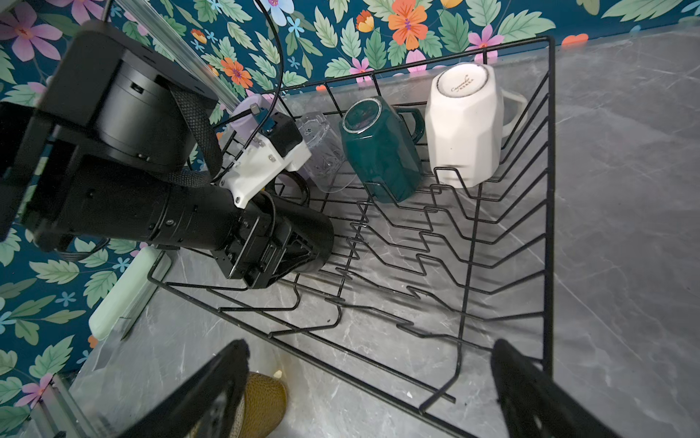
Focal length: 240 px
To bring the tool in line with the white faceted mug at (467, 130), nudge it right.
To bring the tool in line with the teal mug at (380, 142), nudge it right.
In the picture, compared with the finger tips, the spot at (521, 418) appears lower.
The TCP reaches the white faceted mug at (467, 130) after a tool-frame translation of 99 millimetres right, 47 millimetres up and 178 millimetres forward.
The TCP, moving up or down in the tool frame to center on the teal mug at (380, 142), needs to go 32 millimetres up.
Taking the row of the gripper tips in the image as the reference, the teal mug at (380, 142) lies above it.
